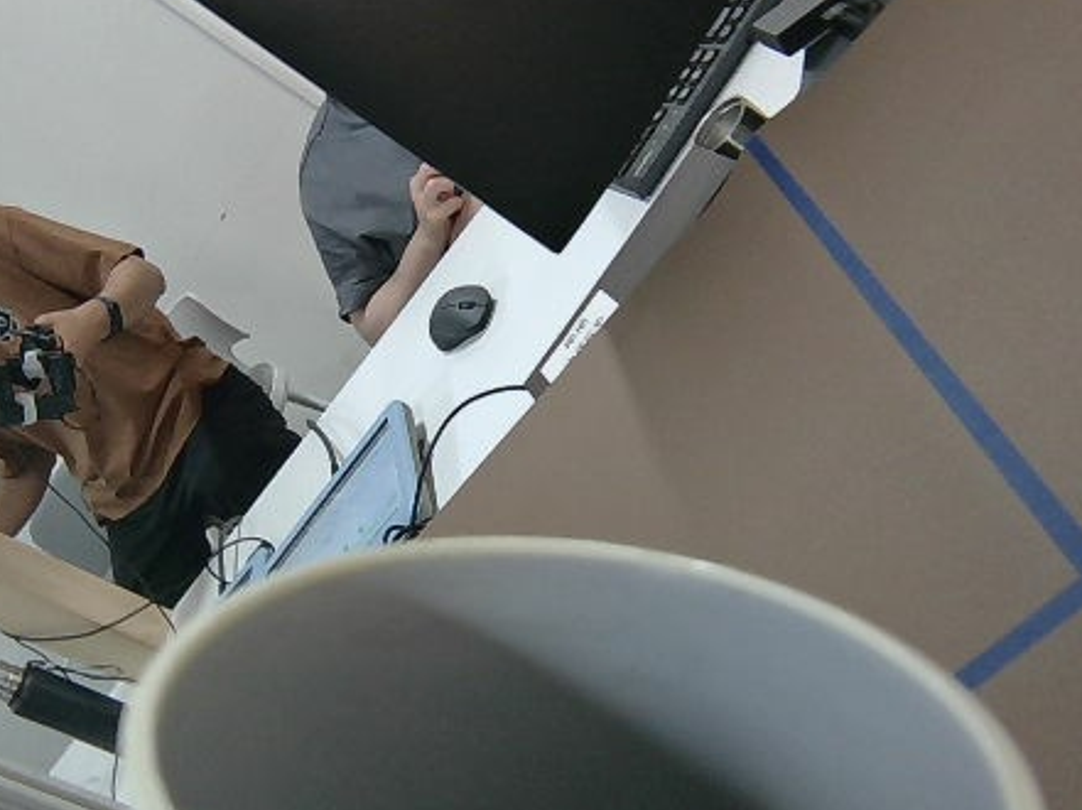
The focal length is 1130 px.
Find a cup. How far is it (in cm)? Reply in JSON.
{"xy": [477, 781], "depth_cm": 15.4}
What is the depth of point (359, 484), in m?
1.25
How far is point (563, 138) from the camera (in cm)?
78.0
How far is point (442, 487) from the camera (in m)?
1.13
